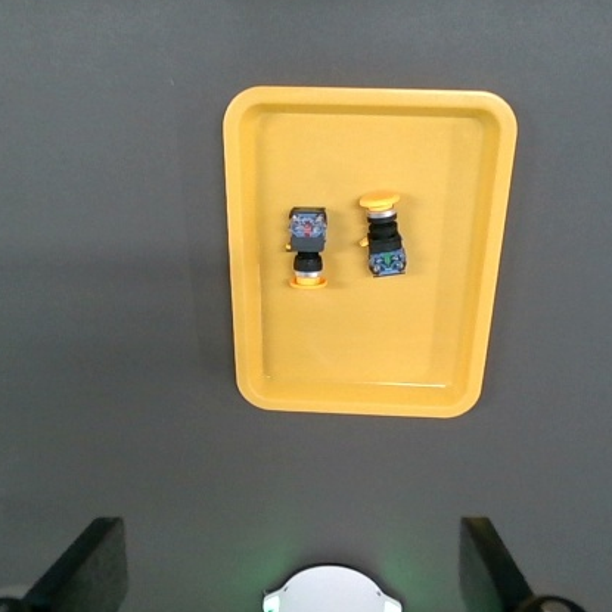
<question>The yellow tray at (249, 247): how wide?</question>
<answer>about 267 mm</answer>
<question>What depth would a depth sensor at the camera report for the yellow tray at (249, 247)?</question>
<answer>about 581 mm</answer>
